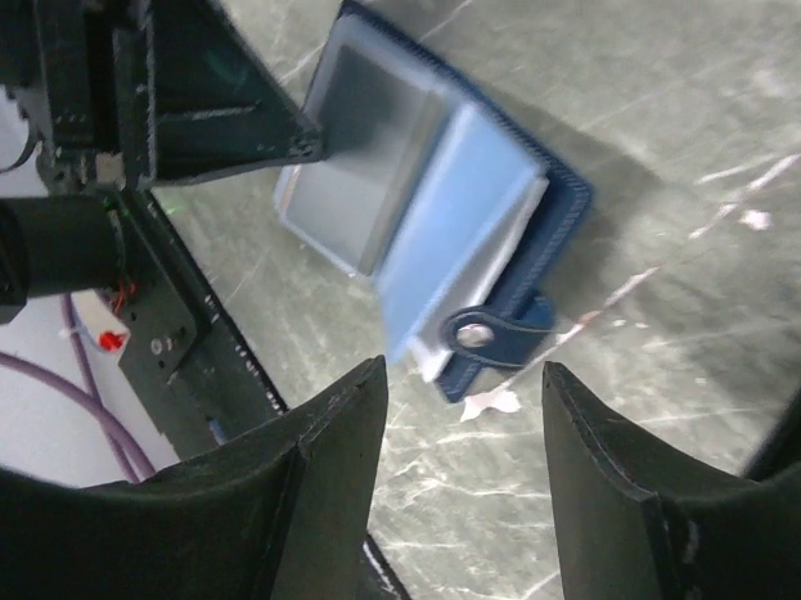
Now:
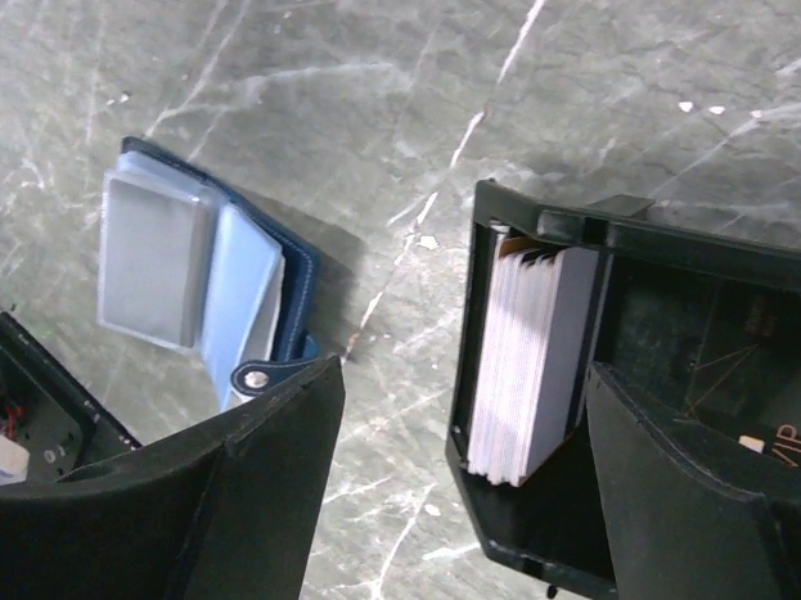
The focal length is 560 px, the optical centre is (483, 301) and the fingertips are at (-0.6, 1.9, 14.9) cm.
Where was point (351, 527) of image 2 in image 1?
[502, 532]
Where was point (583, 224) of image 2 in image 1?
out of view
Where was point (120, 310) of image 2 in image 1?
[305, 209]
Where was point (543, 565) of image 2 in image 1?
out of view
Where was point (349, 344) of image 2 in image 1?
[580, 322]
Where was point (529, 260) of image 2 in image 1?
out of view
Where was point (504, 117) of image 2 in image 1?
out of view
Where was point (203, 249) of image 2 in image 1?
[420, 155]
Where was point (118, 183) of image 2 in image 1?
[348, 50]
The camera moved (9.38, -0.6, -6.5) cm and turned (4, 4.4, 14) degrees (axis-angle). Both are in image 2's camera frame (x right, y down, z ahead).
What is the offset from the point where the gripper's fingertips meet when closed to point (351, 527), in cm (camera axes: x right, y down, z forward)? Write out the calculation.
Match in image 1: (502, 532)
Lens distortion: small
Corrected for the turn = (502, 532) rotated by (-4, -4.4, -14) degrees = (521, 571)
Shift in x = 521 - 351 = 170 px
Pixels from centre = 521 - 483 = 38 px
Depth = (focal length * move right - pixels from centre * move ahead) / shift = (560 * 9.38 - 38 * (-6.5)) / 170 = (5252.8 - (-247)) / 170 = 5499.8 / 170 = 32.4 cm
Right of the camera = (x - centre x) * depth / focal length = (351 - 483) * 32.4 / 560 = -7.6 cm
Down from the camera = (y - centre y) * depth / focal length = (527 - 301) * 32.4 / 560 = 13.1 cm
From the fingertips = (right, down, depth) - fingertips = (-7.6, 13.1, 32.4) - (-0.6, 1.9, 14.9) = (-7.0, 11.2, 17.5) cm
Between the fingers? no
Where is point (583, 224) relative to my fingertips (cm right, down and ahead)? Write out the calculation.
Match in image 1: out of view, so can't triangulate
Depth: about 14.9 cm
Right of the camera = (x - centre x) * depth / focal length = (583 - 483) * 14.9 / 560 = 2.7 cm
Down from the camera = (y - centre y) * depth / focal length = (224 - 301) * 14.9 / 560 = -2.0 cm
From the fingertips = (right, down, depth) - fingertips = (2.7, -2.0, 14.9) - (-0.6, 1.9, 14.9) = (3.3, -3.9, 0.0) cm
Between the fingers? no
